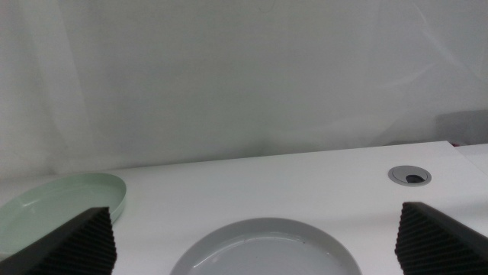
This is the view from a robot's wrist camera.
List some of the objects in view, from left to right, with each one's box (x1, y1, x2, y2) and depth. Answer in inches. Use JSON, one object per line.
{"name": "light green plate", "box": [0, 173, 127, 260], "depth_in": 19.7}
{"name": "gray plate", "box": [171, 218, 361, 275], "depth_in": 15.0}

